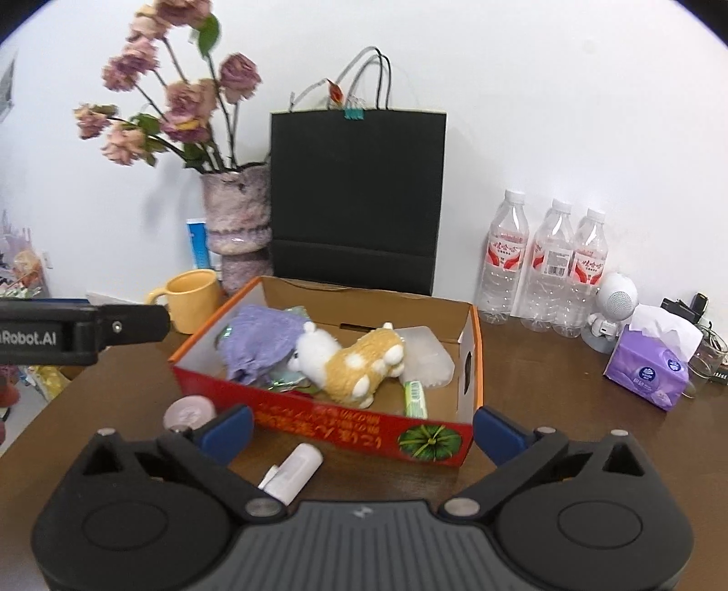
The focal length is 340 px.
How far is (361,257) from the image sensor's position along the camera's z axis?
0.49 metres

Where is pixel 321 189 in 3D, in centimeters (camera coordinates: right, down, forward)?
(-6.1, -19.8, 45.2)

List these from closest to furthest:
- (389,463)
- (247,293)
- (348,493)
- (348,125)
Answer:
(348,493), (389,463), (348,125), (247,293)

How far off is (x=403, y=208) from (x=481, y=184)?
16.7 centimetres

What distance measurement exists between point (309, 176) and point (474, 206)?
0.27 meters

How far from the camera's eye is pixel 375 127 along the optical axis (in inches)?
15.25

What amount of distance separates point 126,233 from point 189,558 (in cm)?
103.9

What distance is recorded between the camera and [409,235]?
1.479ft

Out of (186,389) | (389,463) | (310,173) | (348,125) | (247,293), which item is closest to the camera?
(389,463)

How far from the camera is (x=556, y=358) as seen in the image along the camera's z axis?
474 millimetres

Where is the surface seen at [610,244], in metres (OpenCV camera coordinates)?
(0.431, -0.147, 0.463)

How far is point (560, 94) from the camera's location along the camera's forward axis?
36.6cm

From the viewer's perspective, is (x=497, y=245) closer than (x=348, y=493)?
No

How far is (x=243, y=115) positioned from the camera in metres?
0.53

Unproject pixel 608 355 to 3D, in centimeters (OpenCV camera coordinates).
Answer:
(42.8, 4.8, 48.0)

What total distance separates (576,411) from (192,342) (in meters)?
0.50

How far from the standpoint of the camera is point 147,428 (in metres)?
0.34

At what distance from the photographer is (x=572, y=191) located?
445 mm

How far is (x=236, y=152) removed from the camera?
1.865ft

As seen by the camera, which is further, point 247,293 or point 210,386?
point 247,293

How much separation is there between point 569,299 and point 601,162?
9.59 inches

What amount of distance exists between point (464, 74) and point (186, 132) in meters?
0.43
